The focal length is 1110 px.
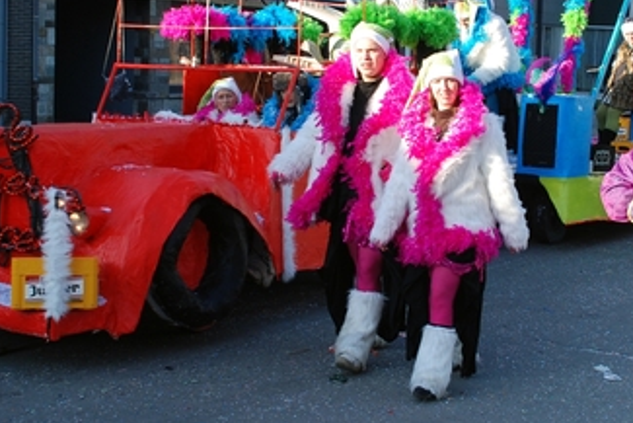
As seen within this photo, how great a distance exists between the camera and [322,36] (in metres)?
8.30

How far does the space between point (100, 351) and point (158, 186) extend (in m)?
1.01

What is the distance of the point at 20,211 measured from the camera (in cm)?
592

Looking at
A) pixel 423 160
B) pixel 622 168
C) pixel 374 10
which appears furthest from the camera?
pixel 374 10

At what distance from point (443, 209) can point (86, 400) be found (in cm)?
193

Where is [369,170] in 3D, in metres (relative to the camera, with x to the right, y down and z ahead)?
(0.27, -0.21, 5.79)

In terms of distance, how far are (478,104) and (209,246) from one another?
6.24 ft

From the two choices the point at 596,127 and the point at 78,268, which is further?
the point at 596,127

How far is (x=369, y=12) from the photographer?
24.0 feet

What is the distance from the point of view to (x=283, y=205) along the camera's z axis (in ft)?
22.7

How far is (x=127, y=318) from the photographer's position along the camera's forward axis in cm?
571

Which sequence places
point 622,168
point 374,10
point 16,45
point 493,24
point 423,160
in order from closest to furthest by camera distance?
point 622,168 < point 423,160 < point 374,10 < point 493,24 < point 16,45

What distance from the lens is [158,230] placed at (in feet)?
19.2

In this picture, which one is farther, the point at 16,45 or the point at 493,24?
the point at 16,45

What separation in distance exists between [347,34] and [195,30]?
54.7 inches

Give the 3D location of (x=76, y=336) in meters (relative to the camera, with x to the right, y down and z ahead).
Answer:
(-1.36, 0.71, 6.52)

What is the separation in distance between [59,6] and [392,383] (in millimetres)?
15586

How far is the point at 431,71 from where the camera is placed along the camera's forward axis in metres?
5.42

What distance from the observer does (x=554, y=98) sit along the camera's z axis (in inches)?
390

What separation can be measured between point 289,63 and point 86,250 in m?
2.55

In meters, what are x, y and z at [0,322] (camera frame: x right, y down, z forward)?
(-1.52, 0.54, 5.56)

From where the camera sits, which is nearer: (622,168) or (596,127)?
(622,168)

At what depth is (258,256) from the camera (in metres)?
6.88
